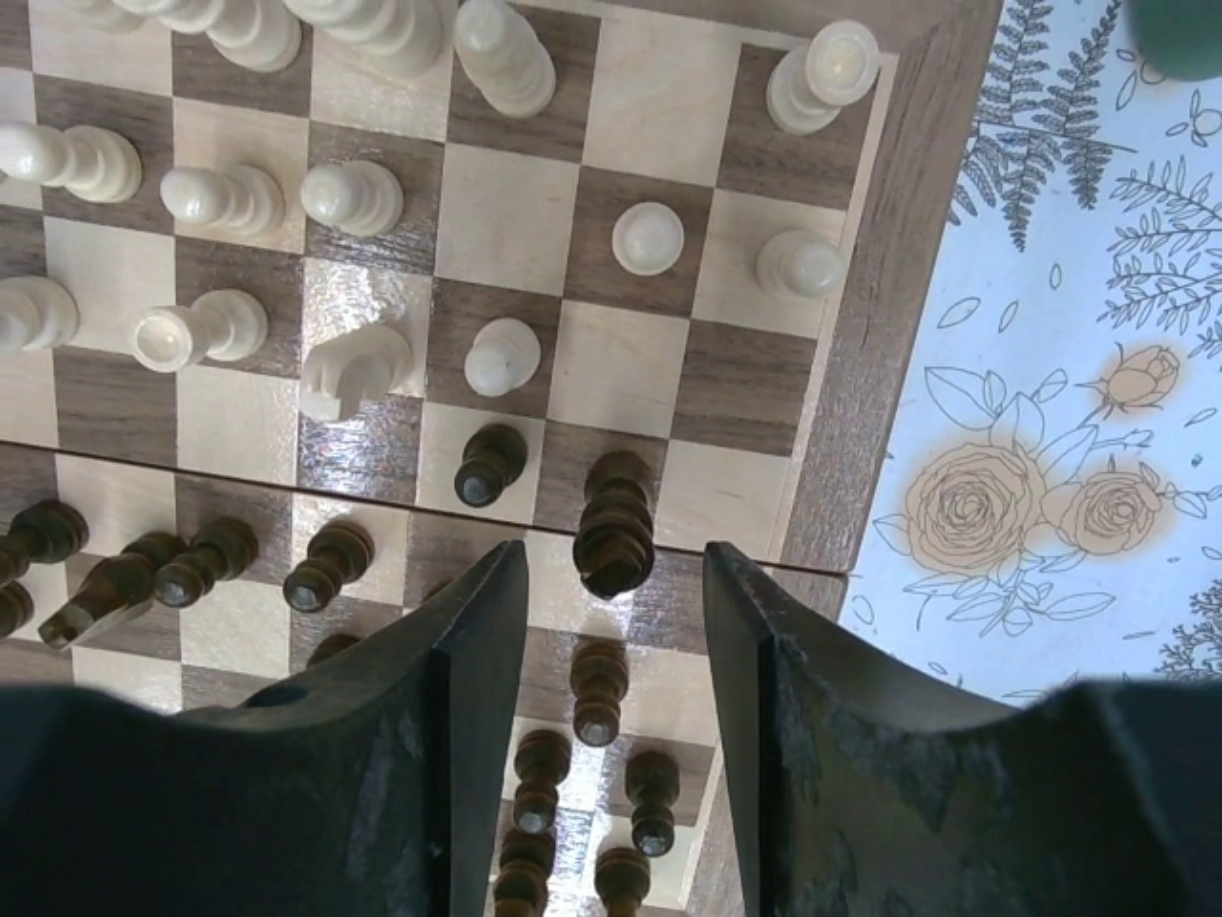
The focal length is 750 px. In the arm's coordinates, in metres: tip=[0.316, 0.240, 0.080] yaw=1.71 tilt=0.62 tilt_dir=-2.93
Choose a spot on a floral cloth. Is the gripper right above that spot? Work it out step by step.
Floral cloth: pixel (1041, 549)
Spot straight below the gripper: (609, 563)
Offset right in the image ≈ 0.124 m
Offset up in the image ≈ -0.023 m
Image right, in the arm's axes = (cos(yaw), sin(yaw)) = (cos(1.71), sin(1.71)) = (-0.139, 0.990)
Image up, in the arm's axes = (-sin(yaw), cos(yaw)) = (-0.990, -0.139)
Move = offset right × image right + offset up × image up = 0.124 × (-0.139, 0.990) + (-0.023) × (-0.990, -0.139) = (0.006, 0.126) m
Goal = tip + move = (0.316, 0.240) + (0.006, 0.126) = (0.322, 0.366) m
Length of the move = √(0.006² + 0.126²) = 0.126 m
Lined up (within 0.02 m)? 0.126 ≥ 0.02, so no
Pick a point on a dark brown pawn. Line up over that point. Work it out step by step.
Dark brown pawn: pixel (600, 663)
Spot straight below the gripper: (609, 563)
Offset right in the image ≈ -0.005 m
Offset up in the image ≈ -0.044 m
Image right, in the arm's axes = (cos(yaw), sin(yaw)) = (cos(1.71), sin(1.71)) = (-0.139, 0.990)
Image up, in the arm's axes = (-sin(yaw), cos(yaw)) = (-0.990, -0.139)
Move = offset right × image right + offset up × image up = -0.005 × (-0.139, 0.990) + (-0.044) × (-0.990, -0.139) = (0.044, 0.001) m
Goal = tip + move = (0.316, 0.240) + (0.044, 0.001) = (0.360, 0.241) m
Length of the move = √(0.044² + 0.001²) = 0.044 m
Lined up already (within 0.02 m)? 0.044 ≥ 0.02, so no
